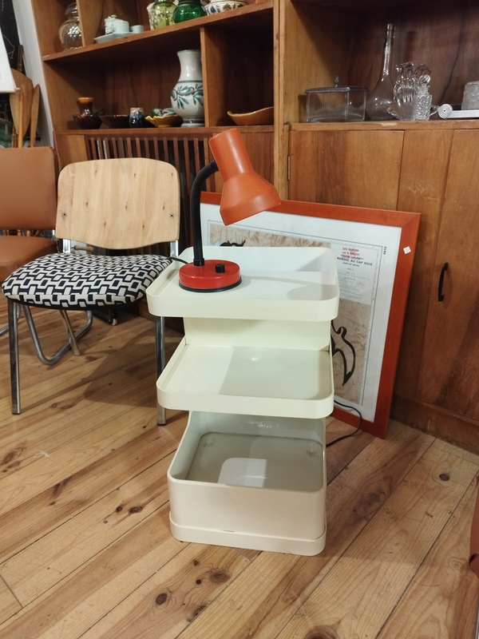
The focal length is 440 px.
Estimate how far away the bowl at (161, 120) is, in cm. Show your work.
Endpoints: (147, 120), (180, 118)
Actual size ≈ 13.8 cm
Apparent size = √((180 - 147)² + (120 - 118)²) = 33 px
Distance from the camera = focal length × actual size / apparent size = 440 × 13.8 / 33 = 184.0 cm
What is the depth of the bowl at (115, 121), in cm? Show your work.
Endpoints: (101, 121), (128, 121)
Actual size ≈ 12.3 cm
Apparent size = 128 - 101 = 27 px
Distance from the camera = focal length × actual size / apparent size = 440 × 12.3 / 27 = 200.4 cm
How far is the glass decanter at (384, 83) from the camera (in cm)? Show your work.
Endpoints: (387, 24), (386, 120)
Actual size ≈ 27.4 cm
Apparent size = √((387 - 386)² + (120 - 24)²) = 96 px
Distance from the camera = focal length × actual size / apparent size = 440 × 27.4 / 96 = 125.6 cm
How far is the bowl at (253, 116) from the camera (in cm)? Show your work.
Endpoints: (227, 115), (273, 110)
Actual size ≈ 16.0 cm
Apparent size = √((273 - 227)² + (115 - 110)²) = 46 px
Distance from the camera = focal length × actual size / apparent size = 440 × 16.0 / 46 = 153.0 cm
